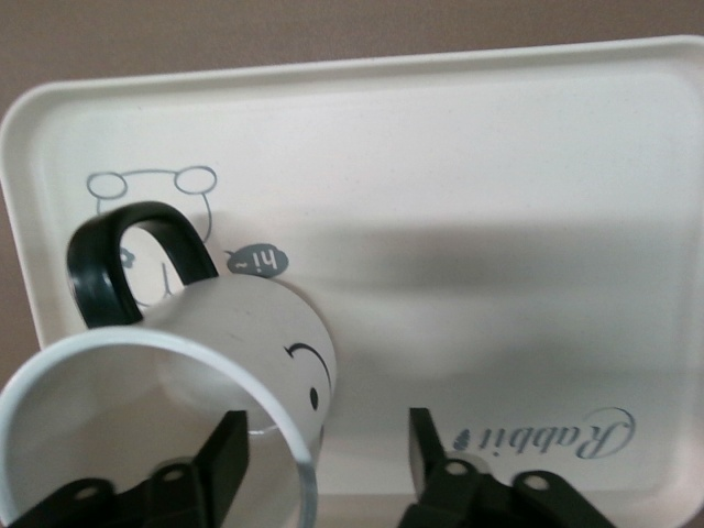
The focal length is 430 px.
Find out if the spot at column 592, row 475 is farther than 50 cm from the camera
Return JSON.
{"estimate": false}

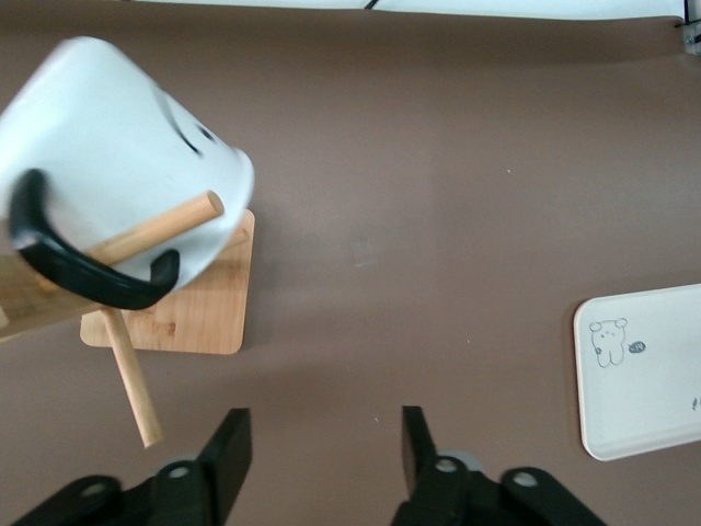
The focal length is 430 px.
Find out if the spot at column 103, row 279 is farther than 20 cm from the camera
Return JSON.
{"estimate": false}

